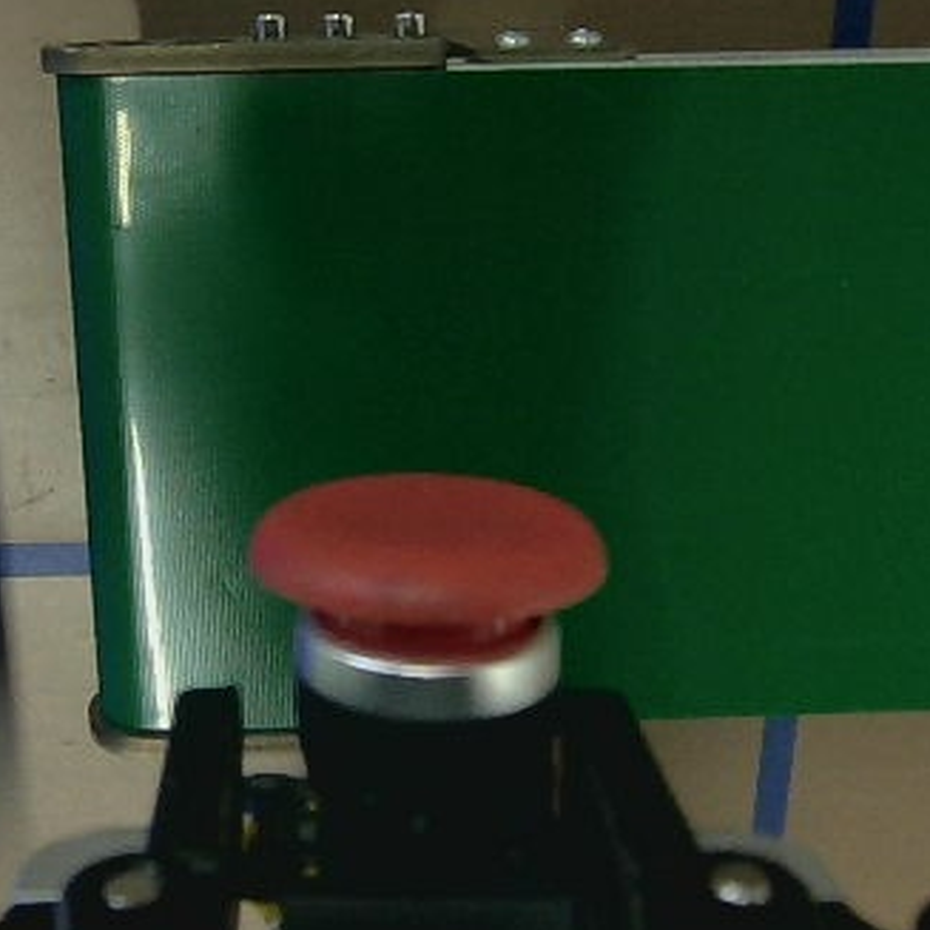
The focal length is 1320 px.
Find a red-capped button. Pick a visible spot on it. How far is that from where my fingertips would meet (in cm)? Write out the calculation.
Where the fingertips would meet: at (419, 765), depth ≈ 16.0 cm
Red-capped button: at (408, 550), depth ≈ 14.6 cm
Forward = object depth - fingertip depth = 14.6 - 16.0 = -1.4 cm
Right of the fingertips ≈ -0.2 cm
Down from the fingertips ≈ -2.9 cm
Total distance = √(forward² + right² + down²) = √((-1.4)² + (-0.2)² + (-2.9)²) = 3.2 cm
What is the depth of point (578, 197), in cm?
27.3
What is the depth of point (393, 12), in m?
0.330
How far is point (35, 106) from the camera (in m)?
0.334
